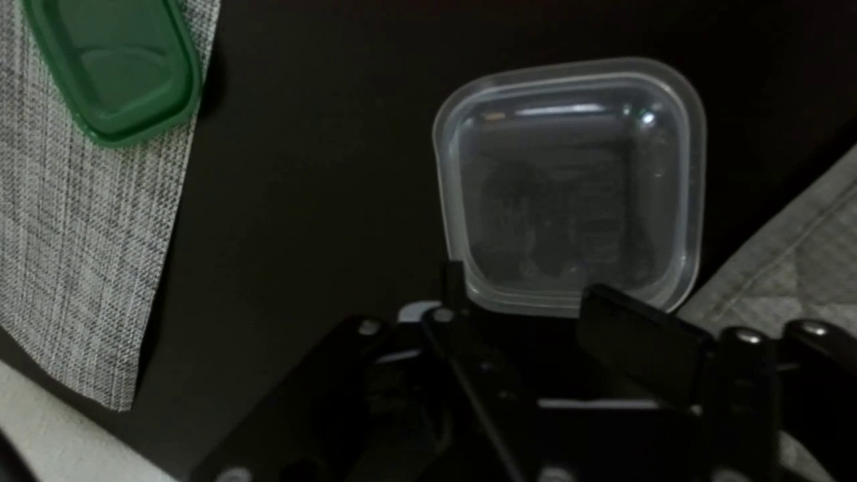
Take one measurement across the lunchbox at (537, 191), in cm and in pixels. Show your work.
Physical size ~ 9.5 cm
Edges: (440, 198), (704, 180)
Size in pixels = sqrt((704 - 440)**2 + (198 - 180)**2) = 265 px
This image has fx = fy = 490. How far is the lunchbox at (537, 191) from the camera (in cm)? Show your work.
Depth = focal length * physical size / size in pixels = 490 * 9.5 / 265 = 17.6 cm
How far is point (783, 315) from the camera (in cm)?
16.7
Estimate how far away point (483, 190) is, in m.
0.194
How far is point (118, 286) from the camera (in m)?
0.294
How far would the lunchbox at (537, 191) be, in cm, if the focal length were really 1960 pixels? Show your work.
Depth = focal length * physical size / size in pixels = 1960 * 9.5 / 265 = 70.3 cm
